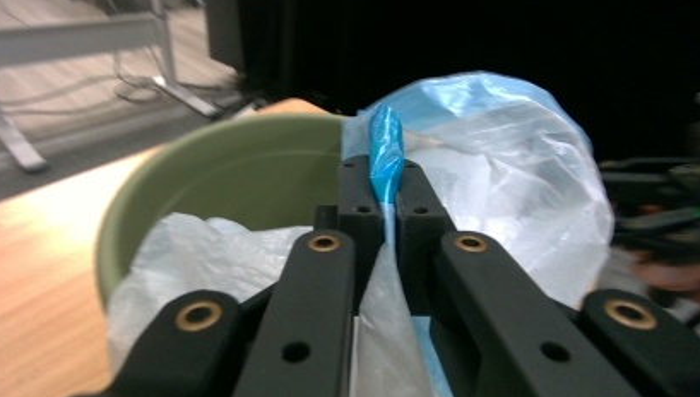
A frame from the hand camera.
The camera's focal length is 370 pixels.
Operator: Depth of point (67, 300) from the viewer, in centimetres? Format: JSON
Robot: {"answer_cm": 35.2}
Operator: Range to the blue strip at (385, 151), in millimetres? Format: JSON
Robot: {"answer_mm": 108}
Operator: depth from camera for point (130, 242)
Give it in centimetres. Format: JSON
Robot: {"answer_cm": 18.2}
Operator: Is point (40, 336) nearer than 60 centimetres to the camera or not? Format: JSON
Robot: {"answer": true}
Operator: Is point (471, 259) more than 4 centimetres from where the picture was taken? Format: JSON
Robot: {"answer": true}
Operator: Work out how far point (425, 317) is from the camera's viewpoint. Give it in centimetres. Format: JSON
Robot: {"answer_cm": 8.9}
